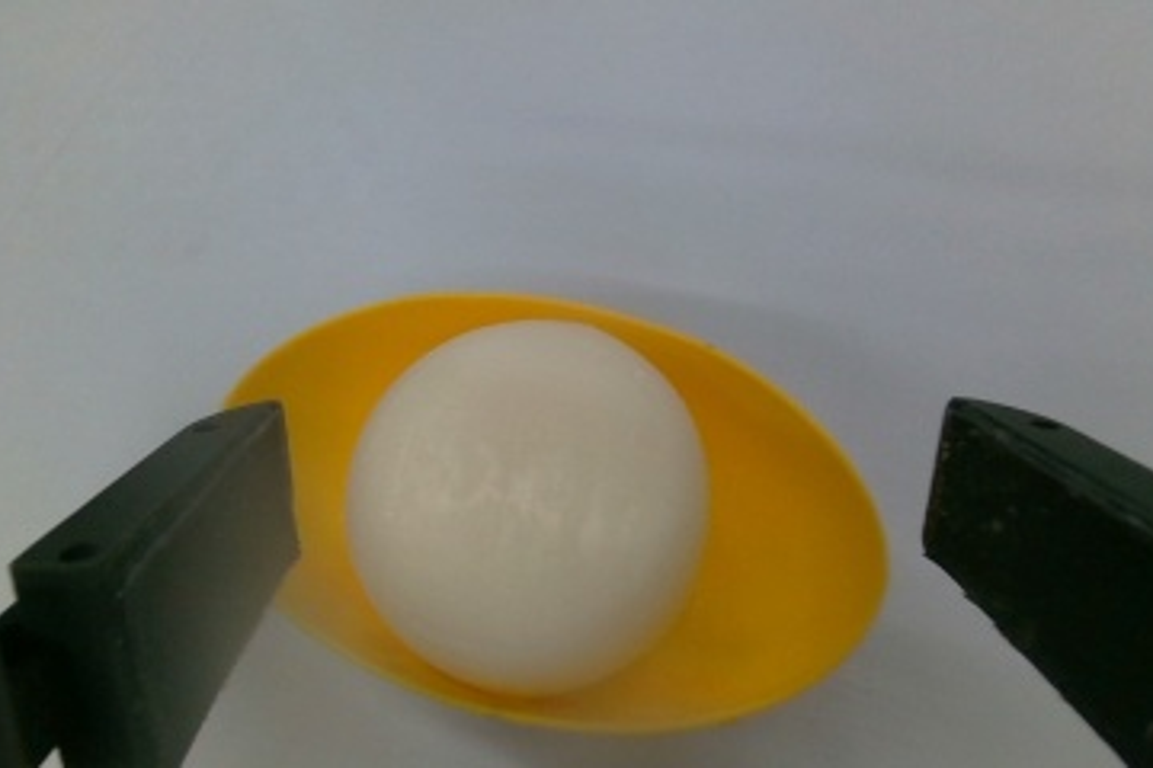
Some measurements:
width of the white egg near (526, 497)? A rough figure will do. -> 62 mm
Camera-to-white egg near (526, 497) range? A rough figure will do. -> 113 mm
